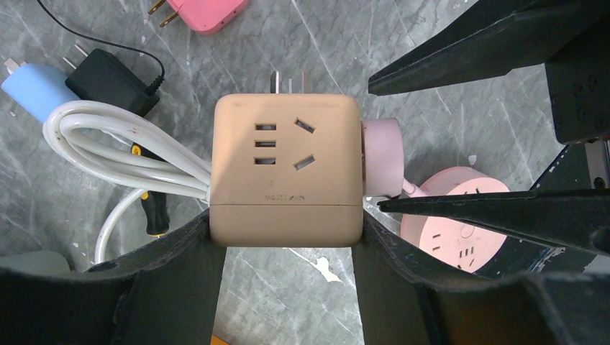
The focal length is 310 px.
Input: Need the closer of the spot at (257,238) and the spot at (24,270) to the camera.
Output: The spot at (257,238).
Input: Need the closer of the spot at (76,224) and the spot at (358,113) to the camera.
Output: The spot at (358,113).
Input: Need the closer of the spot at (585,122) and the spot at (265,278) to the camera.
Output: The spot at (585,122).
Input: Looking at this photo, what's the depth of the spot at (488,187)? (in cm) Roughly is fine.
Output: Approx. 26 cm.
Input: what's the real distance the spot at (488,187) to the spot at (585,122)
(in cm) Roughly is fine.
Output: Approx. 15 cm.
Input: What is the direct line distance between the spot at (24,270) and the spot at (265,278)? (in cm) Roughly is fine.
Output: Approx. 18 cm.
